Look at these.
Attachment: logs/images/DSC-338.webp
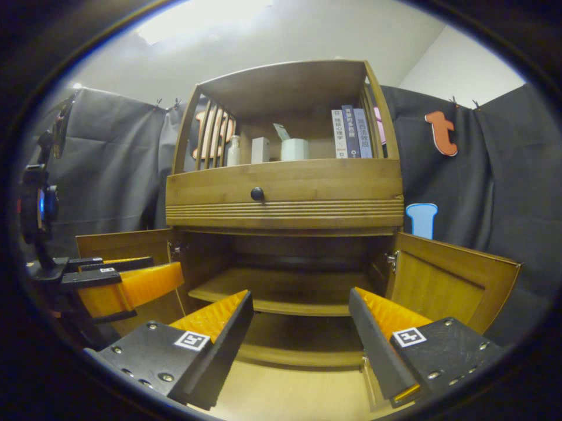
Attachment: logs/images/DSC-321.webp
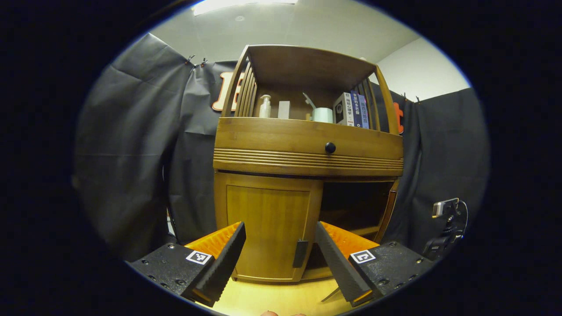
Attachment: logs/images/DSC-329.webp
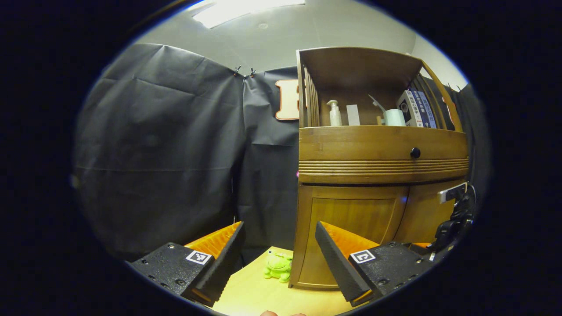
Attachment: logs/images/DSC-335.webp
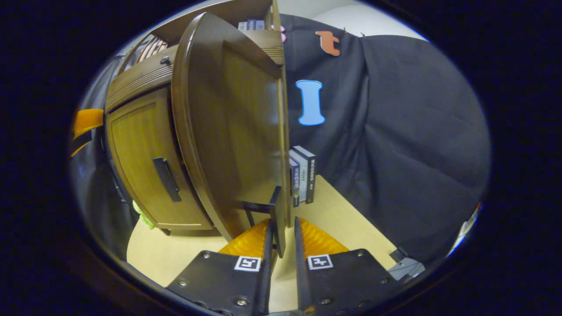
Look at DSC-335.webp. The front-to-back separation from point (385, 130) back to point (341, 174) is 27 centimetres.
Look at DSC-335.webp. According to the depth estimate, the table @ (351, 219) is 47 centimetres from the camera.
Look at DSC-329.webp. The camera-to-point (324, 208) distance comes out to 30 centimetres.
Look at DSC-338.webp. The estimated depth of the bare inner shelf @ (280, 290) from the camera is 52 centimetres.
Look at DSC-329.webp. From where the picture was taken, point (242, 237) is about 12 centimetres away.
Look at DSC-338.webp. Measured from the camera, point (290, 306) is 41 centimetres away.
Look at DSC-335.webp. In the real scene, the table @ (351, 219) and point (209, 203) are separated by 55 centimetres, point to point.
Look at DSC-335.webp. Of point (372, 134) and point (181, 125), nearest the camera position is point (181, 125).
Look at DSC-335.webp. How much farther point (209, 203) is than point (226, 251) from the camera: 2 centimetres.
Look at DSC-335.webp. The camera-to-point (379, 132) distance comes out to 71 centimetres.
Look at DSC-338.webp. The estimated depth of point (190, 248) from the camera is 48 centimetres.
